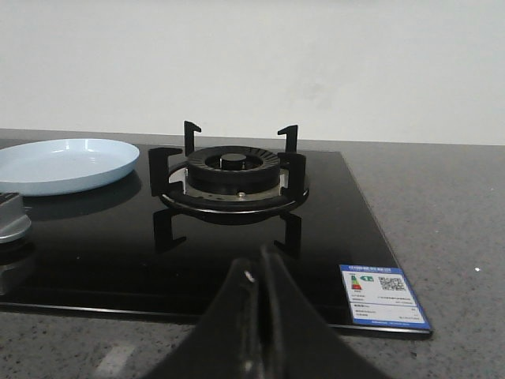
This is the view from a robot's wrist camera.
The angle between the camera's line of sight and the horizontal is 21°.
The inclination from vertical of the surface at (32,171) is 85°.
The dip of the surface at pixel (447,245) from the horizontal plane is 0°.
